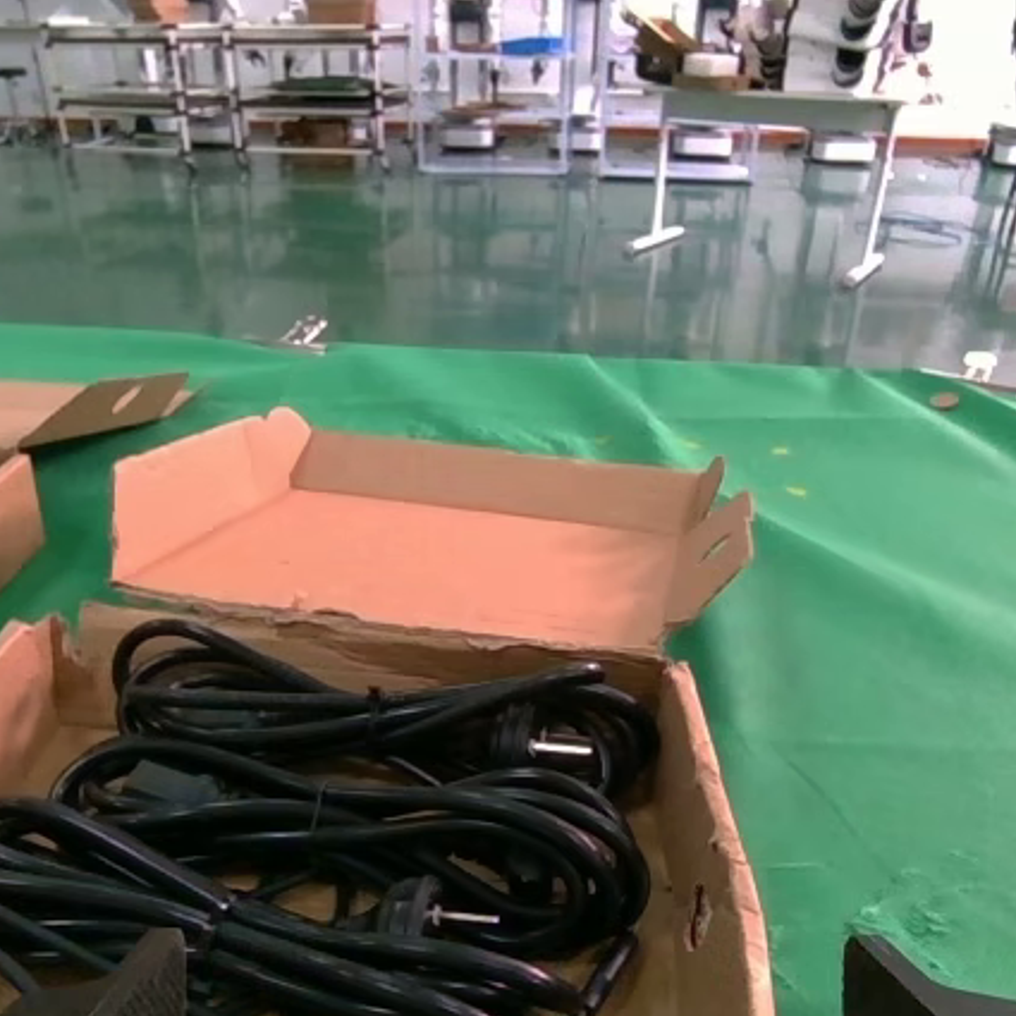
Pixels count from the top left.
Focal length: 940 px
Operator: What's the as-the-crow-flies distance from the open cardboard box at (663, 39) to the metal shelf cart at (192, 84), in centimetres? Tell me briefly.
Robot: About 286.3 centimeters, straight-line.
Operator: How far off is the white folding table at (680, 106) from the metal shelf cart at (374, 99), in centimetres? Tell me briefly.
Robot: Approximately 202.6 centimeters.
